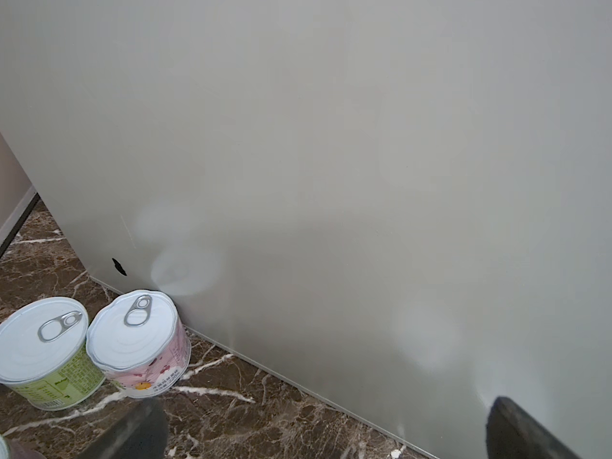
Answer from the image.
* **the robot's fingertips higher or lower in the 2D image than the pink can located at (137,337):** lower
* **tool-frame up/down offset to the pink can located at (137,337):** 119 mm down
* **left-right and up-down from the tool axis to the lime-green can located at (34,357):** 240 mm to the left; 120 mm down
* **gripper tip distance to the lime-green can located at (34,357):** 303 mm
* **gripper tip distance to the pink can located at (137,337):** 258 mm
